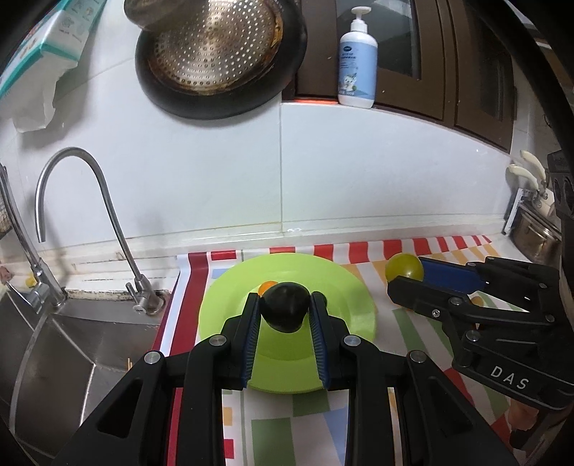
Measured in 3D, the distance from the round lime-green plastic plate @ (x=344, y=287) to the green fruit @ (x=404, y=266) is 17.2 cm.
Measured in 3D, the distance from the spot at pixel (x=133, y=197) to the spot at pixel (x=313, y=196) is 29.1 cm.
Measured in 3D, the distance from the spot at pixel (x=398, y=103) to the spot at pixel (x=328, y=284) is 36.2 cm.
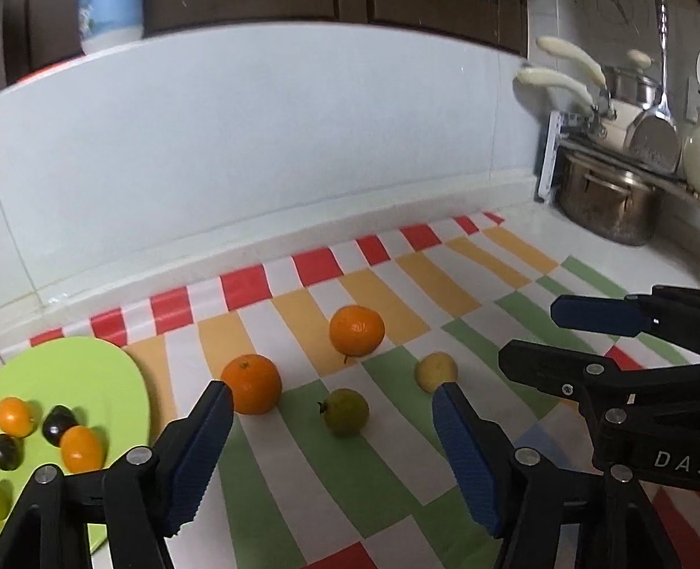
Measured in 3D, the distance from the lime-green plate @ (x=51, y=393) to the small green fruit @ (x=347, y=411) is 24.5 cm.
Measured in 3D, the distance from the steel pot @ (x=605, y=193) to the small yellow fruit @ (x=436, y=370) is 42.6 cm.
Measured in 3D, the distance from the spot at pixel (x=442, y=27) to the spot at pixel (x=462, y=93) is 12.2 cm.
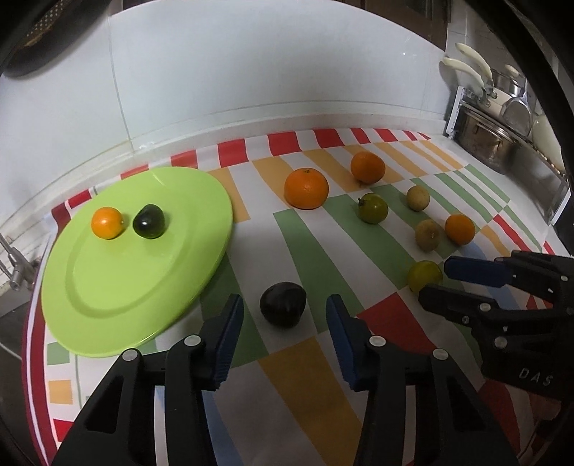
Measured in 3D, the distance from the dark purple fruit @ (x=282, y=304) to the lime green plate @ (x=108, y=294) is 14.2 cm.
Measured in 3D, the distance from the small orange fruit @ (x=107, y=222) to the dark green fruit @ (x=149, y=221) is 5.4 cm.
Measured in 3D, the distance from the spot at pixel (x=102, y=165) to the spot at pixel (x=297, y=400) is 33.0 cm.
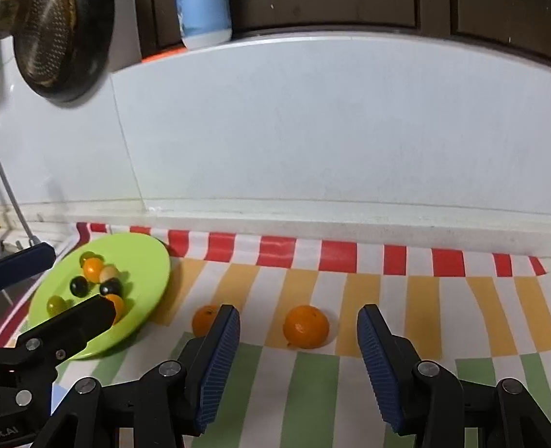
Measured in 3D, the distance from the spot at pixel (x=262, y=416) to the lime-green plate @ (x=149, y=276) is 21.5 cm.
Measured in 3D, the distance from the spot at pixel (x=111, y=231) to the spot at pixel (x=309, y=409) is 38.7 cm.
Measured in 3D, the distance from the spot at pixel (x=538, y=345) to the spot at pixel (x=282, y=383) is 25.9 cm.
